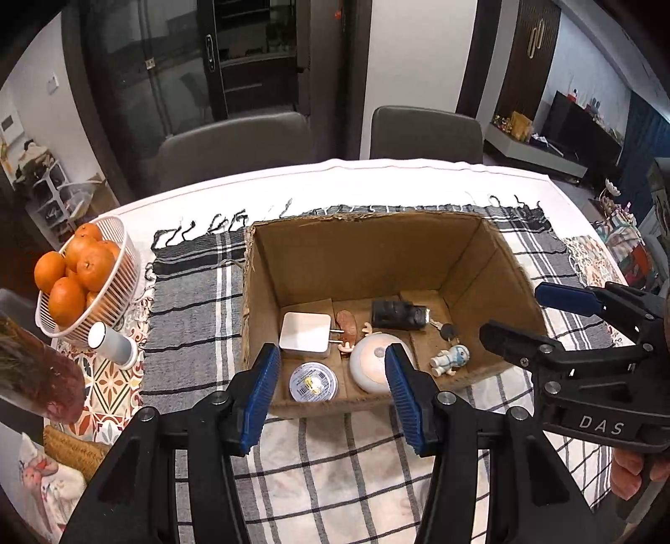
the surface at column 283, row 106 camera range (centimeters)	218
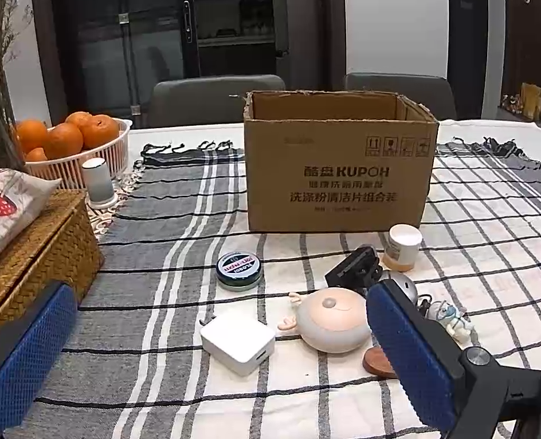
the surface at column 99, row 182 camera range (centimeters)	49
